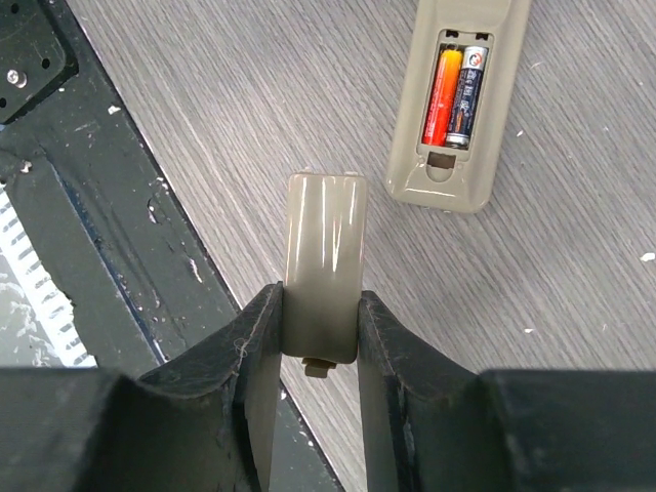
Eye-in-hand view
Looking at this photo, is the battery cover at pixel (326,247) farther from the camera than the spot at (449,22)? No
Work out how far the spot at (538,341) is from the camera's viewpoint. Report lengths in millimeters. 214 mm.
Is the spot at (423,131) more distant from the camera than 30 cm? No
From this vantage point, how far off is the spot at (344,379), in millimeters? About 239 mm.
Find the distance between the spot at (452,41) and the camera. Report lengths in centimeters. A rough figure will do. Somewhere near 20 cm.
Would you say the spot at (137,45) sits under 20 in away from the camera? Yes
